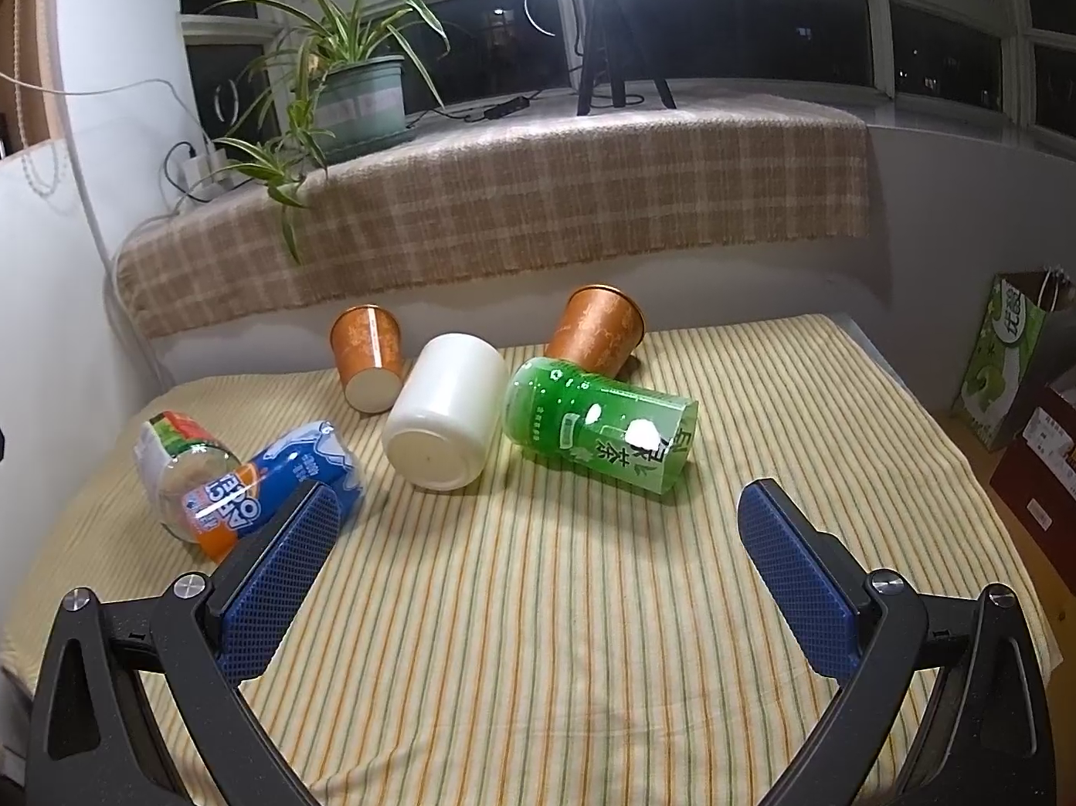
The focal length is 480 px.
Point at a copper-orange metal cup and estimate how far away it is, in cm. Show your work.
Location: (602, 324)
Opposite edges: (563, 314), (636, 347)
Span in the image = sqrt((636 - 563)**2 + (347 - 314)**2) = 80 px
Real span ~ 6.4 cm
Depth = focal length * real span / span in the image = 480 * 6.4 / 80 = 38.4 cm
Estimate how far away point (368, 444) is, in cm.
36.4
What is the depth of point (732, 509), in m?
0.263
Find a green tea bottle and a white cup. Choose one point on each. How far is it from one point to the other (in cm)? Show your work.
Green tea bottle: at (627, 432), depth ~ 26.5 cm
White cup: at (442, 418), depth ~ 28.3 cm
Offset across the image ~ 10.9 cm
Depth offset = 28.3 - 26.5 = 1.8 cm
Total distance = sqrt(offset across the image**2 + depth offset**2) = sqrt(10.9**2 + 1.8**2) = 11.0 cm
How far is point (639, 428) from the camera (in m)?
0.264
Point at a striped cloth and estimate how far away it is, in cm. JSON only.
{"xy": [554, 645], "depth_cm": 20.9}
